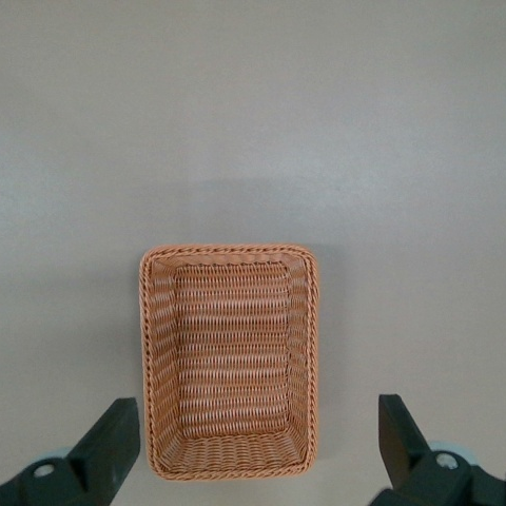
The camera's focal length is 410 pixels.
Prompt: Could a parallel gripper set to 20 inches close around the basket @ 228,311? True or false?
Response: true

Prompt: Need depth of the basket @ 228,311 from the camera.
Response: roughly 24.5 inches

